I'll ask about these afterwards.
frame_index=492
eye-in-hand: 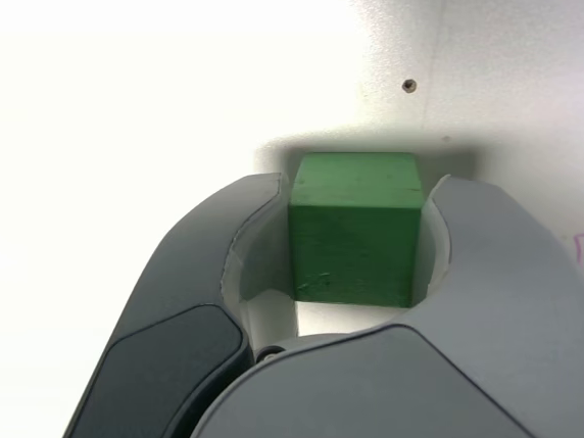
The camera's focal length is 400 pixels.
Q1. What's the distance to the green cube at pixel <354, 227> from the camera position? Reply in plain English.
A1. It's about 11.1 centimeters away.

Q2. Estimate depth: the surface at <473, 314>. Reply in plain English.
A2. Roughly 6.3 centimeters from the viewpoint.

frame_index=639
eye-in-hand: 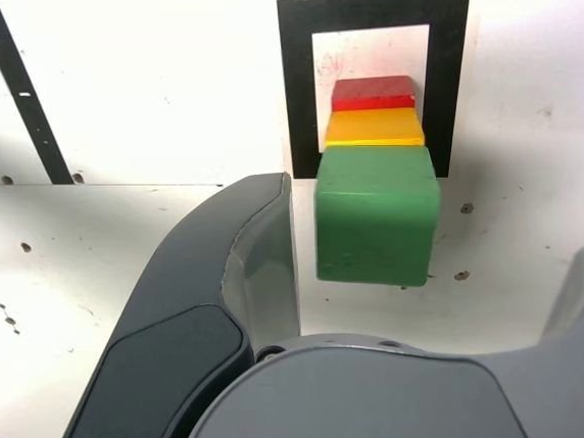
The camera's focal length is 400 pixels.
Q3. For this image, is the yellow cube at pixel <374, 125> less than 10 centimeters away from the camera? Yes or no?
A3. No

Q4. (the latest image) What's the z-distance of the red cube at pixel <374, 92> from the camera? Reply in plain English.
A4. Its depth is about 19.7 centimeters.

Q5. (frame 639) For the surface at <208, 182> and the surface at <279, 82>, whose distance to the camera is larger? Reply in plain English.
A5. The surface at <208, 182>, by depth.

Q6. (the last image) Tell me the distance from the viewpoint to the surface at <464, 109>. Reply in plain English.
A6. Roughly 22.4 centimeters.

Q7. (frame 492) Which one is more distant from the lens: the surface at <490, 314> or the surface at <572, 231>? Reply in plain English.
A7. That's the surface at <572, 231>.

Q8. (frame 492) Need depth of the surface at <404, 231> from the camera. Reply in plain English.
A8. 11.0 centimeters or so.

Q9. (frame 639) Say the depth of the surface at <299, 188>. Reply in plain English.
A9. It's 26.8 centimeters away.

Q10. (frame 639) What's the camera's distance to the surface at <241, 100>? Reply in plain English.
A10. Roughly 24.2 centimeters from the viewpoint.

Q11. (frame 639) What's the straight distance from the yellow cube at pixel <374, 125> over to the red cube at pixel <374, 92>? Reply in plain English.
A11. Best guess: 3.5 centimeters.

